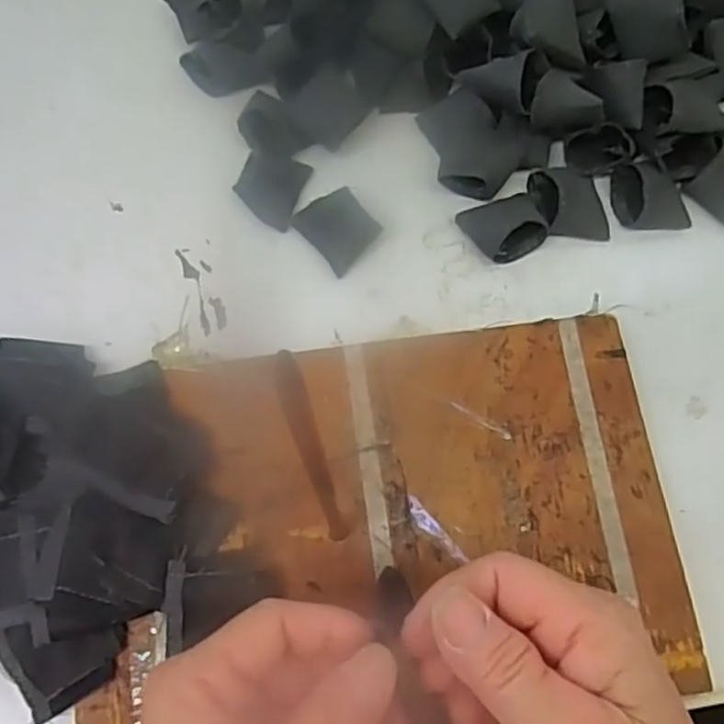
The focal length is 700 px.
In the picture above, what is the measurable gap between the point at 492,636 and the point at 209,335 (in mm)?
217

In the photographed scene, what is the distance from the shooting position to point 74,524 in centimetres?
30.2

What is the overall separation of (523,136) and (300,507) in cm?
22.7

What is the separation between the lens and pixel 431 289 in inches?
14.57

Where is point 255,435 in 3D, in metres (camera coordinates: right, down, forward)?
(-0.051, 0.035, 0.336)

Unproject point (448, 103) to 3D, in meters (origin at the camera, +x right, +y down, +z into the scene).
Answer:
(0.048, -0.144, 0.390)

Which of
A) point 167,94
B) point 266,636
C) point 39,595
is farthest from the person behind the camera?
point 167,94

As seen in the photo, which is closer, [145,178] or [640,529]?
[640,529]

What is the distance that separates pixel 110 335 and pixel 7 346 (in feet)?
0.164

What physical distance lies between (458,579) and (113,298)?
23.9 centimetres

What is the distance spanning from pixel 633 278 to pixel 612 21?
13.5 cm

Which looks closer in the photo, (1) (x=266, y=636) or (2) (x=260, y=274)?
(1) (x=266, y=636)

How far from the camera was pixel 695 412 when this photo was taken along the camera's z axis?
1.157 ft

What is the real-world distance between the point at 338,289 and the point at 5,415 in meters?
0.172

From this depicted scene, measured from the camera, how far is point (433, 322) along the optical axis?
36.5 cm

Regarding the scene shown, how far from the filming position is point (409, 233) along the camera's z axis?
378 millimetres

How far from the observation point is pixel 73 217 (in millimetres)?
383

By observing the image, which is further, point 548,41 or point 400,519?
point 548,41

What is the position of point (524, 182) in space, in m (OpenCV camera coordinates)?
(0.090, -0.100, 0.390)

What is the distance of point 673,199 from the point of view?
1.248 ft

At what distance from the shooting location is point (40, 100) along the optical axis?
40.8 cm

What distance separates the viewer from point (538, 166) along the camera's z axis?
14.79 inches

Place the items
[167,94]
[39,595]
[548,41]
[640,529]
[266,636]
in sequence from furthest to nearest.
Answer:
1. [167,94]
2. [548,41]
3. [640,529]
4. [39,595]
5. [266,636]
